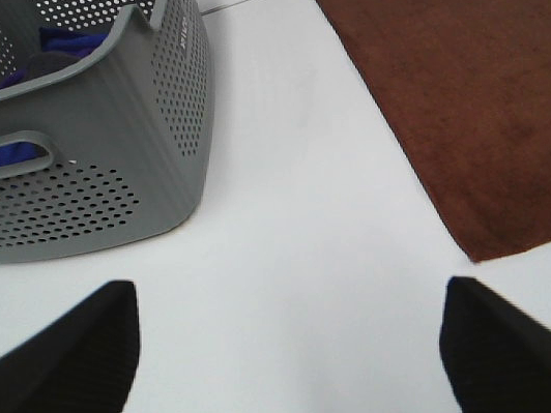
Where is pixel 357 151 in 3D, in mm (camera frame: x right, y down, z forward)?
(79, -53, 485)

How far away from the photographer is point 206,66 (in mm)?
553

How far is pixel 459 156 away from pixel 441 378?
197 millimetres

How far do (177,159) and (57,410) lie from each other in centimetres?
36.2

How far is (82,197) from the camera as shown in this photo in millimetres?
412

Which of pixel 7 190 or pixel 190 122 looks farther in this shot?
pixel 190 122

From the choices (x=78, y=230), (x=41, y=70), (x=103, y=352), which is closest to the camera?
(x=103, y=352)

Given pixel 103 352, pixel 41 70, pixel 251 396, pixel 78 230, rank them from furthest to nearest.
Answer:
pixel 41 70
pixel 78 230
pixel 251 396
pixel 103 352

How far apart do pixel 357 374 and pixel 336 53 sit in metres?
0.368

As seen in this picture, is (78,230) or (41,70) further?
(41,70)

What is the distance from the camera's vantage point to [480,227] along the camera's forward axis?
16.02 inches

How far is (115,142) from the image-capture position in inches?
14.68

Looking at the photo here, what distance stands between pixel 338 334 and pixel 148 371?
0.479 feet

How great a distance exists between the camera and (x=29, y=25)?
2.111 ft

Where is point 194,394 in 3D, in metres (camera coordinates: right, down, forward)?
(-0.058, 0.135, 0.380)

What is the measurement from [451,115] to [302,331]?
252 millimetres

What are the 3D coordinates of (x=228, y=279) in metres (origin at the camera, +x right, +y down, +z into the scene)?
(-0.039, 0.061, 0.432)

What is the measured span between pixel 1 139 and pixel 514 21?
51.1 centimetres

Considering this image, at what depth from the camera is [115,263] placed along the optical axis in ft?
1.535

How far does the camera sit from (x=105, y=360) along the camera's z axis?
10.2 cm

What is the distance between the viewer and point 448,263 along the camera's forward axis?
0.396 metres

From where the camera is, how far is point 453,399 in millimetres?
340

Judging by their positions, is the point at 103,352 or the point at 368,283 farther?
the point at 368,283
